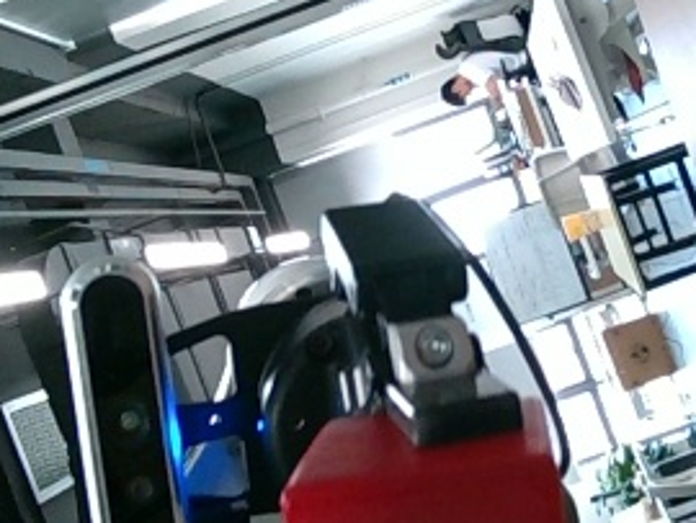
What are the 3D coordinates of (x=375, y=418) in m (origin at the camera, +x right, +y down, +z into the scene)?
(0.006, 0.033, 0.213)

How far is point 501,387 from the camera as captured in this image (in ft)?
0.639

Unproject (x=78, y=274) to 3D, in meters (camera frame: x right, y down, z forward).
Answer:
(-0.079, 0.003, 0.316)

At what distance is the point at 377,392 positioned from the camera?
0.720 ft

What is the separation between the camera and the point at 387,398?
0.211 m

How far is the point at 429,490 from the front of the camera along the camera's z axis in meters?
0.168

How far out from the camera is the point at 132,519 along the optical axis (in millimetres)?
311

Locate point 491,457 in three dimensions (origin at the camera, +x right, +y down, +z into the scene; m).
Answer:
(0.025, 0.034, 0.171)

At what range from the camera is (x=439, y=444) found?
183mm

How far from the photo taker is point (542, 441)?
0.174 meters

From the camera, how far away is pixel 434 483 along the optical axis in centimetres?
16.8

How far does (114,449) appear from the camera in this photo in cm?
31.0
